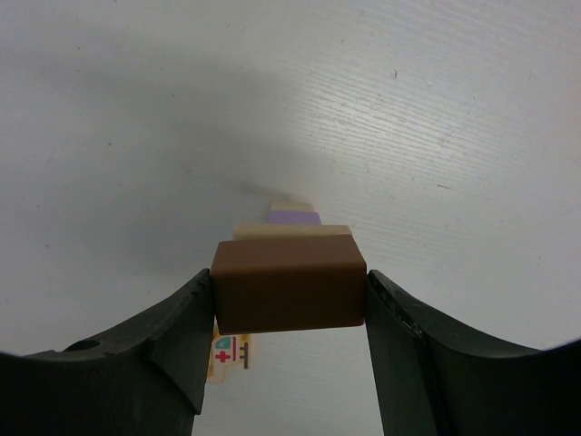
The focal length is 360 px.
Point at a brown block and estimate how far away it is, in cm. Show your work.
Pixel: (285, 283)
Edge pixels: (213, 288), (366, 279)
Size in pixels = √((366 − 213)² + (288 − 279)²) = 153 px
True size ≈ 5.7 cm
Depth = focal length × true size / size in pixels = 360 × 5.7 / 153 = 13.4 cm
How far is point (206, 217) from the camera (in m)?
0.25
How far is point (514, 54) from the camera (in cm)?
22.2
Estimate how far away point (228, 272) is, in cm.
13.2
